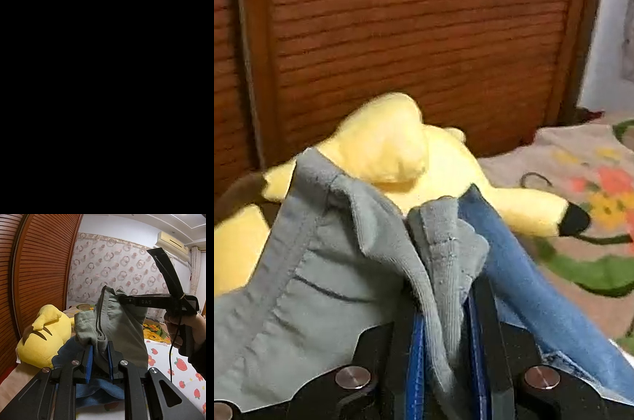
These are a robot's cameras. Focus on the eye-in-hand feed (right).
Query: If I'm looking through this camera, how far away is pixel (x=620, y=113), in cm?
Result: ~102.9 cm
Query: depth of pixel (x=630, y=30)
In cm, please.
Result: ~172.1 cm
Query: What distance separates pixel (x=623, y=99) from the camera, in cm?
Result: ~188.9 cm
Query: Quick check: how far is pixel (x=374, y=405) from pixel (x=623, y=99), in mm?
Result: ~2097 mm
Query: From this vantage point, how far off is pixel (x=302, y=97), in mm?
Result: ~697 mm
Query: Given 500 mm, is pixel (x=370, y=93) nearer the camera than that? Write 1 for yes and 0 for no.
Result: 0
